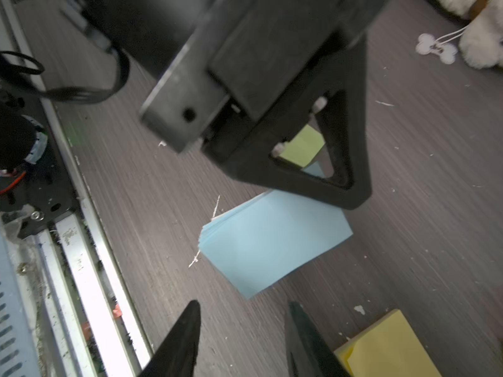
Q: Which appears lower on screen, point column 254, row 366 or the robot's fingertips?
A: point column 254, row 366
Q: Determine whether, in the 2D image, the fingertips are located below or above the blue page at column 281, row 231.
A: below
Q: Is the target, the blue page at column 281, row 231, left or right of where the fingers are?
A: right
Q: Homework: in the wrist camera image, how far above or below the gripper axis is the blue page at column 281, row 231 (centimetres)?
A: up: 1.6 cm
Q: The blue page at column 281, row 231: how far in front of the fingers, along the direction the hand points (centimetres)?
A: 3.4 cm
